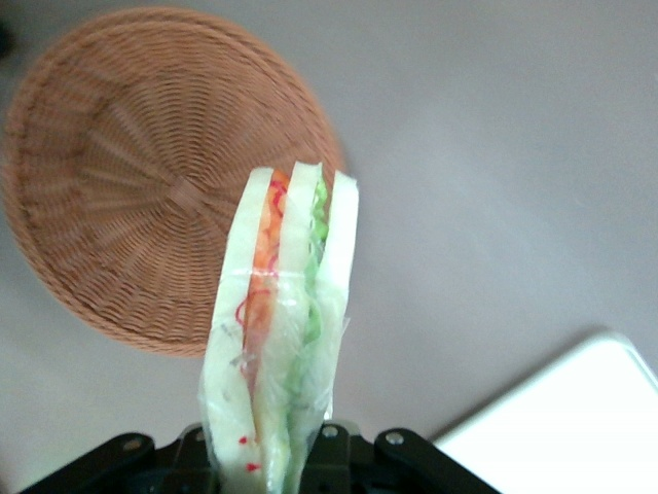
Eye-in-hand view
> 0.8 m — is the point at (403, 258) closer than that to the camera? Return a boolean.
true
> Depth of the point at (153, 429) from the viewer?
Roughly 0.454 m from the viewpoint.
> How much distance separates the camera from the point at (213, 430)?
The camera is 0.100 m from the point at (213, 430).
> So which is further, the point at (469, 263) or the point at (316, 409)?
The point at (469, 263) is deeper.
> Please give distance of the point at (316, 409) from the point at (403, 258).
roughly 0.305 m
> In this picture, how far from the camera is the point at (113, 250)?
I'd estimate 0.380 m.
